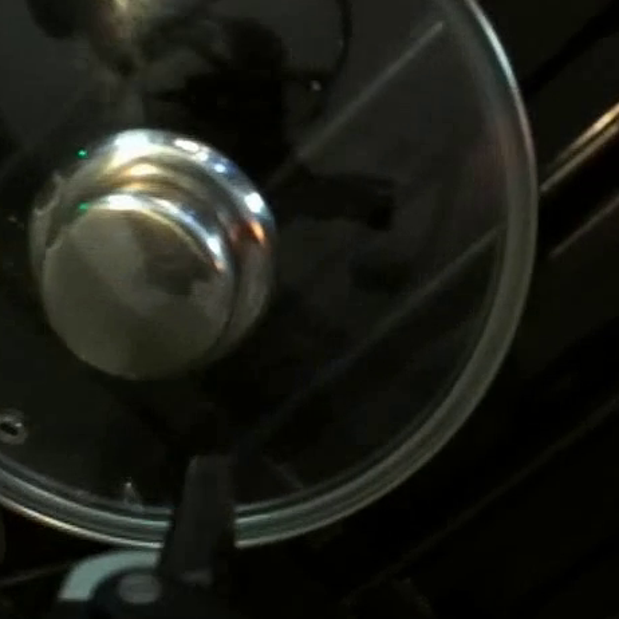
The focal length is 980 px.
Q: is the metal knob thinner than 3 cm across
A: Nope
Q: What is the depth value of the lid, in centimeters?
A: Estimated at 22.7 cm.
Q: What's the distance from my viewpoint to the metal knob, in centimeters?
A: Its depth is about 21.2 cm.
